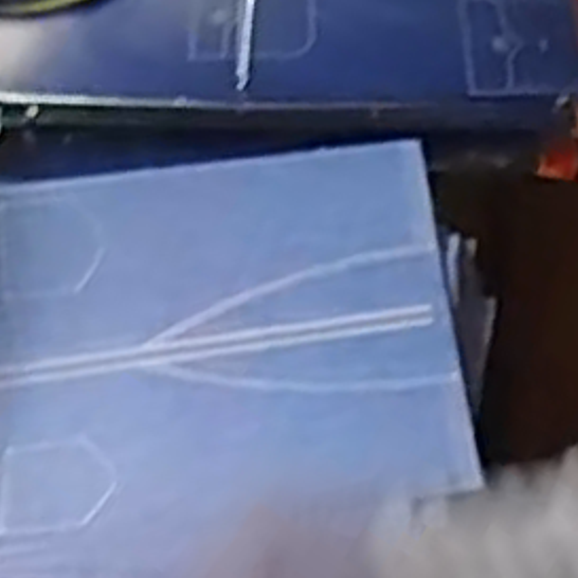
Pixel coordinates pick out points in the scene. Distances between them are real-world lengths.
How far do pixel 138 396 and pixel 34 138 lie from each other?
0.160 metres

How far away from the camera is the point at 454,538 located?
0.288 metres

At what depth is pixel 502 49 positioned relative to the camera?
2.469 feet

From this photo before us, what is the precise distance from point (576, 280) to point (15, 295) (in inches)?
14.73

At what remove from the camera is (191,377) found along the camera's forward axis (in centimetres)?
69.4

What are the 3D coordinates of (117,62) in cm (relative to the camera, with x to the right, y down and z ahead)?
(-9.6, -12.8, 75.5)

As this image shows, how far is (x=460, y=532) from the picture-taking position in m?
0.288

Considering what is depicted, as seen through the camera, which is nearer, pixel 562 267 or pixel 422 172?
pixel 422 172

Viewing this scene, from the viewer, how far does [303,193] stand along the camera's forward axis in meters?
0.721

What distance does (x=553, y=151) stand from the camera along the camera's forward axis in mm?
763

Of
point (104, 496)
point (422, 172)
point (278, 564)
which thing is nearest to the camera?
point (278, 564)

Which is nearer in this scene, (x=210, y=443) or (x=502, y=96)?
(x=210, y=443)

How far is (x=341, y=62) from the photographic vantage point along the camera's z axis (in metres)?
0.749

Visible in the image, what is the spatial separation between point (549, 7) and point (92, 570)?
0.410m

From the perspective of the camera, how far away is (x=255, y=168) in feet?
2.370

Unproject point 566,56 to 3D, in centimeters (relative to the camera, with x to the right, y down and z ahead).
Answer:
(16.0, -13.5, 75.1)

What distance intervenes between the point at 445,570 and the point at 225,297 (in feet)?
1.414

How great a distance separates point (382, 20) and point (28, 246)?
0.238 meters

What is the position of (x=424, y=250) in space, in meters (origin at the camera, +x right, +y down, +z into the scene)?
(0.073, -0.020, 0.714)

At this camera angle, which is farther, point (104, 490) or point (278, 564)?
point (104, 490)

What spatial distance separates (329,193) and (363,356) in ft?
0.306

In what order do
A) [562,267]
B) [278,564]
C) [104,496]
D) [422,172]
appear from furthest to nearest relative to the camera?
[562,267]
[422,172]
[104,496]
[278,564]

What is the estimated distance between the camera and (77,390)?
2.298 feet
